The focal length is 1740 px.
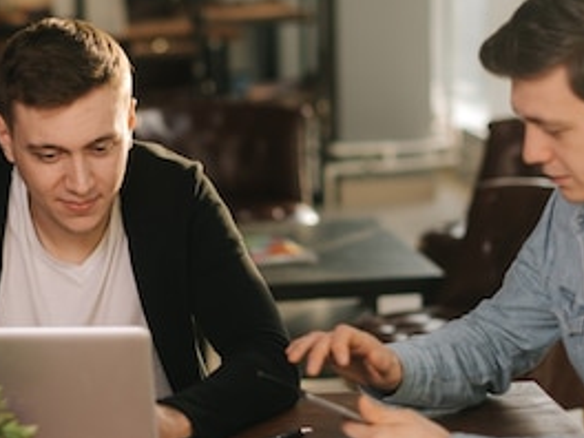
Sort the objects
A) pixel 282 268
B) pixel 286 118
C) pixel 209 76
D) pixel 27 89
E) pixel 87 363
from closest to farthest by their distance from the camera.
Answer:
pixel 87 363
pixel 27 89
pixel 282 268
pixel 286 118
pixel 209 76

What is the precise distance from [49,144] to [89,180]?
0.27 feet

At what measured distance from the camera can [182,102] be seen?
21.8 ft

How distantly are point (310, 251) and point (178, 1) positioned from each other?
650cm

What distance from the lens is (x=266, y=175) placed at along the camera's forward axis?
6573 millimetres

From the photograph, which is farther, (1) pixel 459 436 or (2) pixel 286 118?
(2) pixel 286 118

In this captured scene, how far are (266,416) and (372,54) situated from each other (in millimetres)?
7698

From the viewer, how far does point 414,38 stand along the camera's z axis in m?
10.2

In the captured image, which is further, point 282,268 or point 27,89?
point 282,268

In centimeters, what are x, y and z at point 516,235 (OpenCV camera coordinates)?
(61, 4, 474)

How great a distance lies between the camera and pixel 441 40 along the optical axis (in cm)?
1187

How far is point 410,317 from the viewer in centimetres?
495

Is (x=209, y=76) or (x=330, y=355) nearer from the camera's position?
(x=330, y=355)

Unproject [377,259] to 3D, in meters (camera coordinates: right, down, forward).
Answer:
(0.23, 0.11, 4.76)

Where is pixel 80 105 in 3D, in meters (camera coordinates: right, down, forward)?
(-0.32, -0.17, 2.66)

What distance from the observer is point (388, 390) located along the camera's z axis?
2.56m

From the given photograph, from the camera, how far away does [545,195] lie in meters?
4.66

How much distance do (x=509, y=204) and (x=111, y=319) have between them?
210 centimetres

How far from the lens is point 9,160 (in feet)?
9.52

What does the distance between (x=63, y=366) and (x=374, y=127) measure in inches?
323

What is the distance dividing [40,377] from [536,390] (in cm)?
91

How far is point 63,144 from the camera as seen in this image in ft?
8.71

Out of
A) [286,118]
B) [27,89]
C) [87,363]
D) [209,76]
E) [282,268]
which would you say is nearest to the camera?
[87,363]
